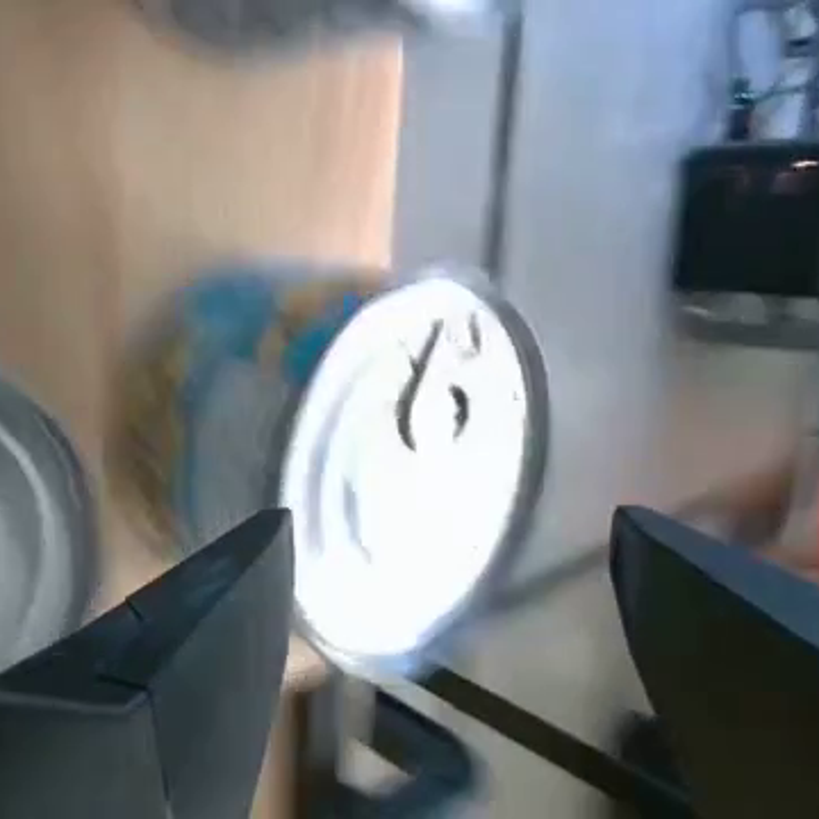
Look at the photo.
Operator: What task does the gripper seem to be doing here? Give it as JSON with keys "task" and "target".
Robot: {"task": "reaching for or handling an object", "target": "bright round object with a grey rim"}
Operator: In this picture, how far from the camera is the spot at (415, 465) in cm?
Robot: Roughly 15.1 cm from the viewpoint.
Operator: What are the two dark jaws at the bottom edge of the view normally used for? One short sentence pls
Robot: They're gripper jaws, used to grasp and hold objects.
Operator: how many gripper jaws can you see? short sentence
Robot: There are two gripper jaws in view.
